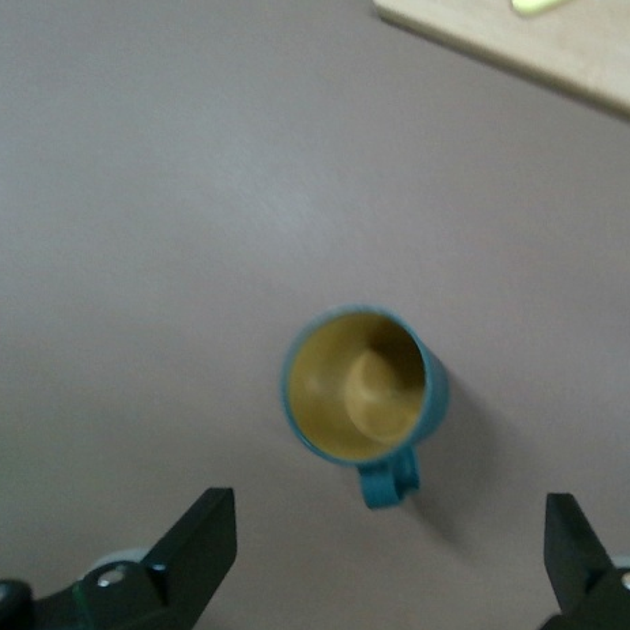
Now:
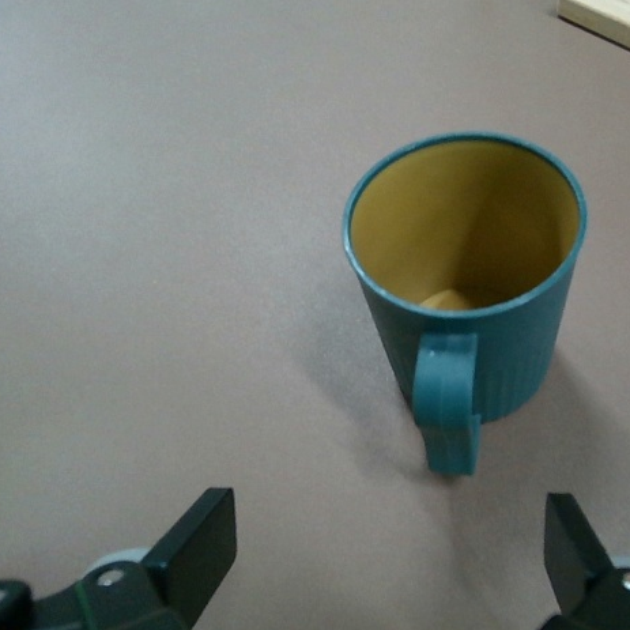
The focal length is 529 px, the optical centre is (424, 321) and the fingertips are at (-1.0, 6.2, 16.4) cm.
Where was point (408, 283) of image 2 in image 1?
[337, 368]
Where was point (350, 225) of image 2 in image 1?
[286, 392]
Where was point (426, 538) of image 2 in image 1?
[403, 523]
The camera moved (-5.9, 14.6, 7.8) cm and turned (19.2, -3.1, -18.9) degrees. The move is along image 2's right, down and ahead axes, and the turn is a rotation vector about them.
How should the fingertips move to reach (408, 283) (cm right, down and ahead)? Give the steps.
In image 1: (337, 368)
Lens distortion: small
Without the rotation = (337, 368) rotated by (-19.2, 3.1, 18.9) degrees = (318, 525)
Disparity in y = 525 - 283 = 242 px
Pixels from centre = 525 - 321 = 204 px
Depth = (focal length × move down - pixels from centre × move ahead) / disparity = (529 × 14.6 - 204 × 7.8) / 242 = (7723.4 - 1591.2) / 242 = 6132.2 / 242 = 25.3 cm
Right of the camera = (x - centre x) × depth / focal length = (408 - 424) × 25.3 / 529 = -0.8 cm
Down from the camera = (y - centre y) × depth / focal length = (283 - 321) × 25.3 / 529 = -1.8 cm
From the fingertips = (right, down, depth) - fingertips = (-0.8, -1.8, 25.3) - (-1.0, 6.2, 16.4) = (0.2, -8.0, 8.9) cm
Would closing now pinch that exact spot? no
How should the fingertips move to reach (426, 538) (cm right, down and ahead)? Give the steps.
In image 1: (403, 523)
Lens distortion: small
Without the rotation = (403, 523) rotated by (-19.2, 3.1, 18.9) degrees = (319, 743)
Disparity in y = 743 - 538 = 205 px
Pixels from centre = 743 - 321 = 422 px
Depth = (focal length × move down - pixels from centre × move ahead) / disparity = (529 × 14.6 - 422 × 7.8) / 205 = (7723.4 - 3291.6) / 205 = 4431.8 / 205 = 21.6 cm
Right of the camera = (x - centre x) × depth / focal length = (426 - 424) × 21.6 / 529 = 0.1 cm
Down from the camera = (y - centre y) × depth / focal length = (538 - 321) × 21.6 / 529 = 8.9 cm
From the fingertips = (right, down, depth) - fingertips = (0.1, 8.9, 21.6) - (-1.0, 6.2, 16.4) = (1.1, 2.7, 5.2) cm
Would closing now pinch that exact spot? no
